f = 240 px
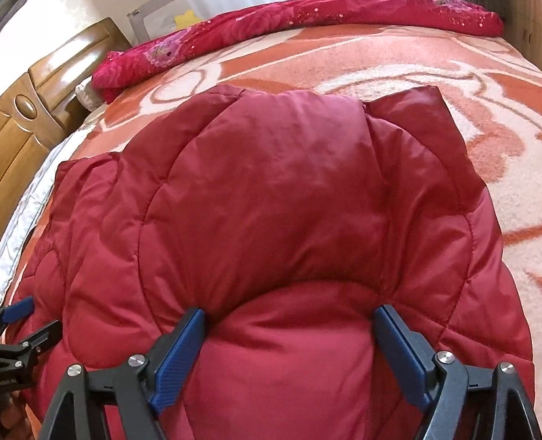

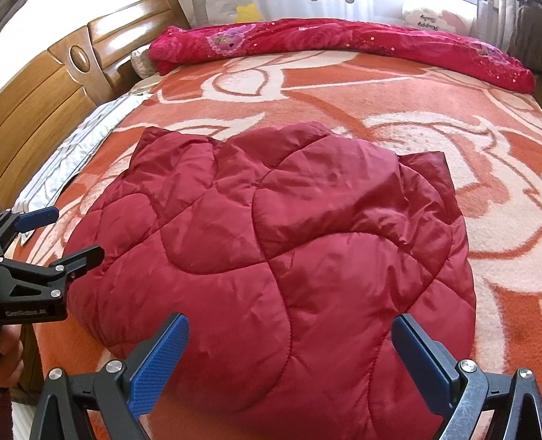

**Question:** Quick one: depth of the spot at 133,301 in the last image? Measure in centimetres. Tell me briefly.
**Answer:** I'd say 17.9 centimeters.

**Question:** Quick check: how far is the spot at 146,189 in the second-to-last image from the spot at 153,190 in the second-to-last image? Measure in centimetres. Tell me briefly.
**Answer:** The distance is about 0.6 centimeters.

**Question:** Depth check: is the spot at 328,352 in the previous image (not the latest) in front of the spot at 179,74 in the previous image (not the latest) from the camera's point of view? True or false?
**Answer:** True

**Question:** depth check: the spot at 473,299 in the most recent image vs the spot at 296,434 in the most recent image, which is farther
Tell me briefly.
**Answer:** That would be the spot at 473,299 in the most recent image.

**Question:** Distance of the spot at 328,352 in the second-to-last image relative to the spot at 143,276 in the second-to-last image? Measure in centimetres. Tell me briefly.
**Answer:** It comes to 10.0 centimeters.

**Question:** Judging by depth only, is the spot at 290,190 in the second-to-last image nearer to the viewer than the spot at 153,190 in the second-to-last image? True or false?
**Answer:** True

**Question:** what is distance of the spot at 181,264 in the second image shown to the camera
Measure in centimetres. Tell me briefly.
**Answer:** Close to 19.1 centimeters.

